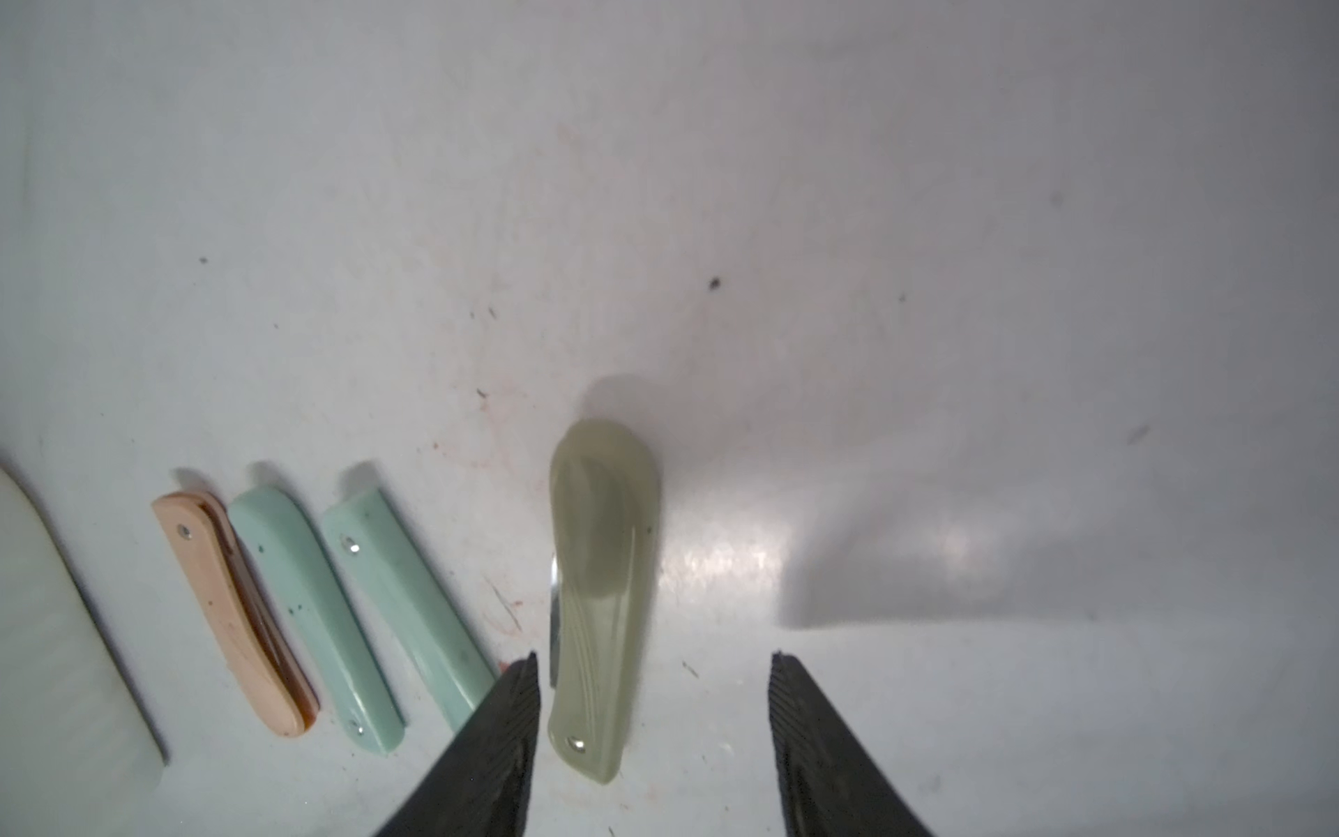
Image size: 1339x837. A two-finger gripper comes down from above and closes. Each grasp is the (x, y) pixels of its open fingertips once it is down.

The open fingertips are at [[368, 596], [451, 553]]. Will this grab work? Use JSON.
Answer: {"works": true}

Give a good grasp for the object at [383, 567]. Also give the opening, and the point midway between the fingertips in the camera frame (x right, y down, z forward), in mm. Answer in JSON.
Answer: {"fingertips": [[368, 617], [485, 589]], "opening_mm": 54, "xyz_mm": [-68, 51, 139]}

